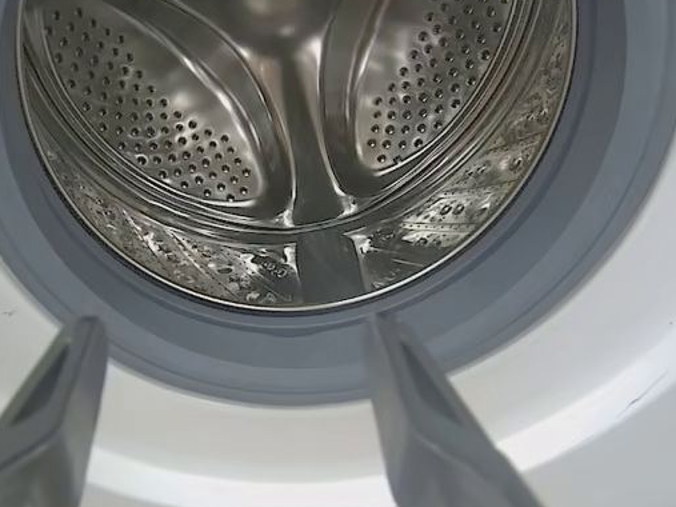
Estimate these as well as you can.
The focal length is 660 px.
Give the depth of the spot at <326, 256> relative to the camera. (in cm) 70.9 cm
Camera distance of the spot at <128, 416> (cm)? 39.3 cm
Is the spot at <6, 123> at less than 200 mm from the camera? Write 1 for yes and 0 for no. 0
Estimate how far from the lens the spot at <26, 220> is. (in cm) 32.1 cm
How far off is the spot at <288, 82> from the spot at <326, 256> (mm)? 185 mm
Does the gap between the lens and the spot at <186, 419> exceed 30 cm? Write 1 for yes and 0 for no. 1
